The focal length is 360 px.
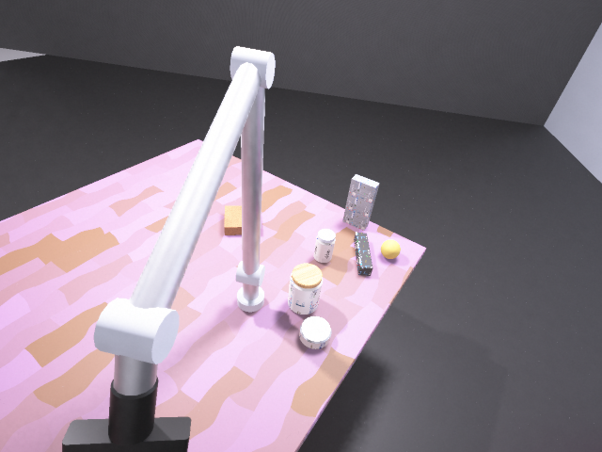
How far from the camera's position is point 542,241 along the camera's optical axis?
237.0 cm

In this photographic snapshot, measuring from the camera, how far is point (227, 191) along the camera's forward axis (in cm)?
143.2

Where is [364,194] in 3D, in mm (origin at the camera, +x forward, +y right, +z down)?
(1236, 223, -109)

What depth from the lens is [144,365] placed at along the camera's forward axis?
1.277 ft

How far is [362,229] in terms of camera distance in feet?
4.331

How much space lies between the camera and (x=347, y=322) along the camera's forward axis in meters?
0.997

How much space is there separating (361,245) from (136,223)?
2.526ft

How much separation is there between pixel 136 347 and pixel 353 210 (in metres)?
1.015

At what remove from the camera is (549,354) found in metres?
1.676

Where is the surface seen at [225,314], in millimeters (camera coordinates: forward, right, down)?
(986, -208, 244)

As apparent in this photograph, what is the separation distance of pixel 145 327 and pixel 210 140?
270 mm

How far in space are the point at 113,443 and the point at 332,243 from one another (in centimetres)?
79.7

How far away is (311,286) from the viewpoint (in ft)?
3.054

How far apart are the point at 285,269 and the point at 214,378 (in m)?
0.396

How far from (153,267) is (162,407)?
0.532m

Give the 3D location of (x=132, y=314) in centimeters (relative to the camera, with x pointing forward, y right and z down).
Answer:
(37.7, -17.6, 9.2)

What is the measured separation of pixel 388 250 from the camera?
1.174 meters

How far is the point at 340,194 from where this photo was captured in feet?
8.469
